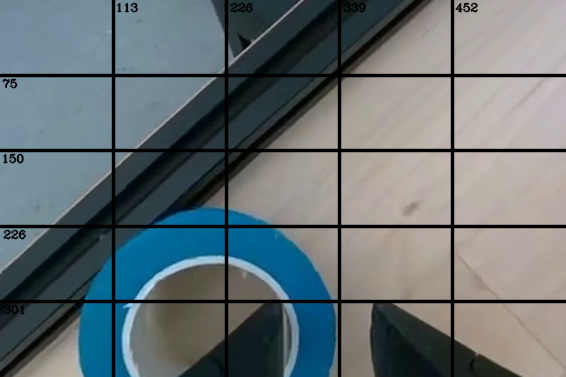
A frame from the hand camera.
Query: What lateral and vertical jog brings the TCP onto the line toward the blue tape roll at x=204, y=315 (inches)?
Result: Left 1.4 inches and down 0.4 inches
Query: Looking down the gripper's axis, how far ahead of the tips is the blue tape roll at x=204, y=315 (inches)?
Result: 0.8 inches
